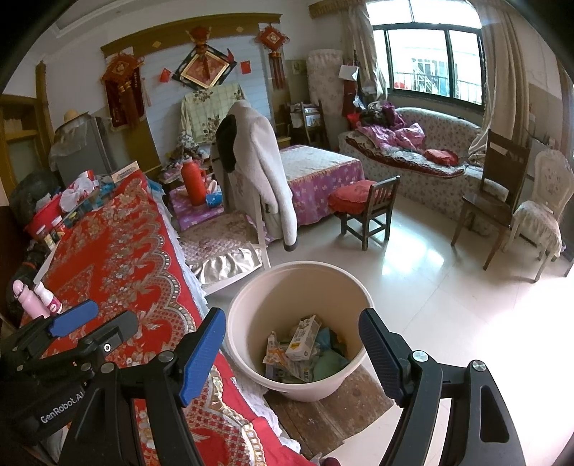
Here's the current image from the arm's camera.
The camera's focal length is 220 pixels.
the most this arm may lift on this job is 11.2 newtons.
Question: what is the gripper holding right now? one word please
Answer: nothing

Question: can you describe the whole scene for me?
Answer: it's a bright living space with a patterned cloth-covered table on the left, some chairs, and a sofa under a window. a light-coloured bin with some packaging in it sits on the shiny floor, and decorations hang on the back wall. black gripper parts with blue pads show along the bottom of the view.

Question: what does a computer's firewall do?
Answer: it filters network traffic to block connections that aren't allowed.

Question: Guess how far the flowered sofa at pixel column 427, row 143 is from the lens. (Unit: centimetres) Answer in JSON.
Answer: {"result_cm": 196.3}

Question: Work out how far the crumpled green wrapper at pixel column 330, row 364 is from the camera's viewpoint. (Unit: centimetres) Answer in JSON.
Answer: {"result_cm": 47.5}

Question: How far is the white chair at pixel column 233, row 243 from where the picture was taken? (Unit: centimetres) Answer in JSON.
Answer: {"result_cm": 95.7}

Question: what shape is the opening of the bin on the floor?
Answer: the opening of the bin is round.

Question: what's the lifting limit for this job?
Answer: 11.2 newtons

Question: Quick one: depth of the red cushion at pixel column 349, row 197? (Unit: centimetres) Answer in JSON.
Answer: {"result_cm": 135.0}

